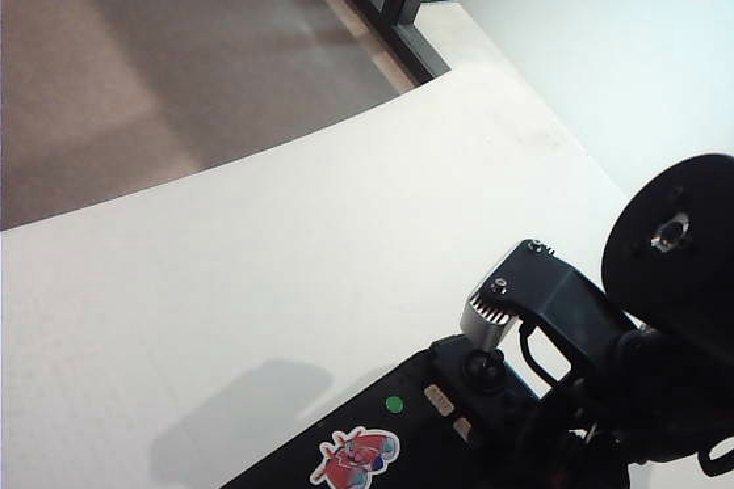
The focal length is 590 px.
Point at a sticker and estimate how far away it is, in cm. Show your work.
Location: (360, 454)
Edge pixels: (321, 450), (386, 470)
Apparent span = sqrt((386 - 321)**2 + (470 - 450)**2) = 68 px
True span ~ 3.7 cm
Depth = focal length * true span / apparent span = 590 * 3.7 / 68 = 32.1 cm
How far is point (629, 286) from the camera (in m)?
0.204
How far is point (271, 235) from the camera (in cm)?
40.4
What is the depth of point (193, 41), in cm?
133.8
